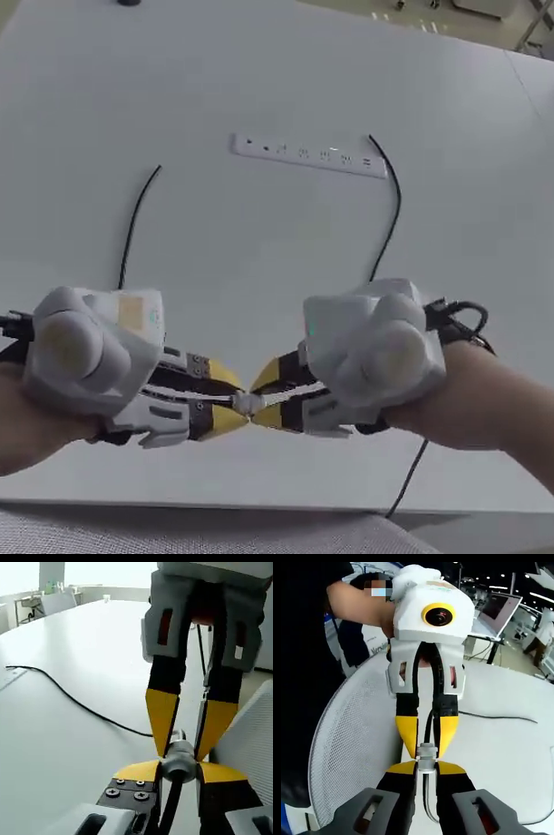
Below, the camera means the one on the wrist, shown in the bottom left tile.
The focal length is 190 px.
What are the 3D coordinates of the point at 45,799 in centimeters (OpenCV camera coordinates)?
(-14.6, 15.5, 24.2)

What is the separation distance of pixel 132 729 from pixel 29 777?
221 millimetres

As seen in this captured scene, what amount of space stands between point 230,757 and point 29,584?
12.950ft

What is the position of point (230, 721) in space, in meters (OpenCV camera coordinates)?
(0.061, 0.016, 0.116)

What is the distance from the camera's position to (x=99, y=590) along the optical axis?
7.948 ft

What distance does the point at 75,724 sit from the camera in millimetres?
382

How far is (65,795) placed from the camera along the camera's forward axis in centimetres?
25.4

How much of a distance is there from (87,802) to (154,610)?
26.3 centimetres

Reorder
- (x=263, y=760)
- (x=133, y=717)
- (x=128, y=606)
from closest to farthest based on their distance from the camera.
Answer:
1. (x=263, y=760)
2. (x=133, y=717)
3. (x=128, y=606)

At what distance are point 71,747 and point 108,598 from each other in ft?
6.179

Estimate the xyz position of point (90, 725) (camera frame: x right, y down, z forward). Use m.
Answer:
(-0.095, 0.056, 0.383)

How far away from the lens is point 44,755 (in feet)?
1.023

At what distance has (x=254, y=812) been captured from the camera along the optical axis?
0.171ft

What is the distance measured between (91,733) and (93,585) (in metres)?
2.732

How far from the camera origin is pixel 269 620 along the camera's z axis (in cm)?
178.9

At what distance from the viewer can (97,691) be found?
0.483 metres

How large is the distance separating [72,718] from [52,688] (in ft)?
0.467

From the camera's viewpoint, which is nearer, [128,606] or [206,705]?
[206,705]

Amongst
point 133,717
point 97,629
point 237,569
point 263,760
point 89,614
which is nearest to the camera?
point 237,569

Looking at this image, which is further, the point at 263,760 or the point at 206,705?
the point at 263,760

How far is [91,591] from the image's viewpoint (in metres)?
2.467

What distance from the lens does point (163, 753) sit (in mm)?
131

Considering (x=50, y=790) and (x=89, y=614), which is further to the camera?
(x=89, y=614)
